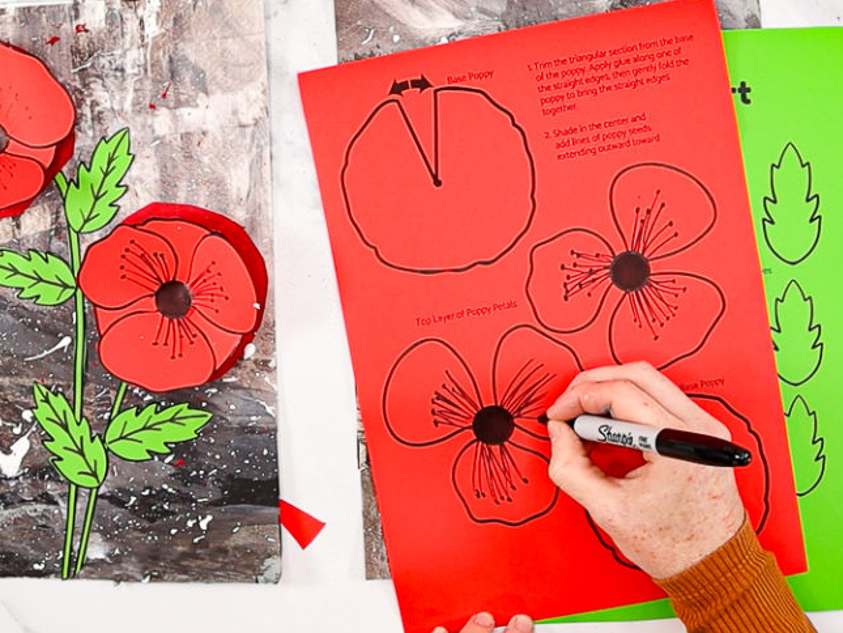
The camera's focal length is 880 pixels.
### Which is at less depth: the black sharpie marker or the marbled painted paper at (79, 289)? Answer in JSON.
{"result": "black sharpie marker"}

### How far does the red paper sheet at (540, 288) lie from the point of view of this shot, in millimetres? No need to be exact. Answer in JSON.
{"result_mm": 467}

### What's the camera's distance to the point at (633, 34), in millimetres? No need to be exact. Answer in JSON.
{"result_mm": 460}

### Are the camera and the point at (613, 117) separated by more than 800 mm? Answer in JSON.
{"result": false}

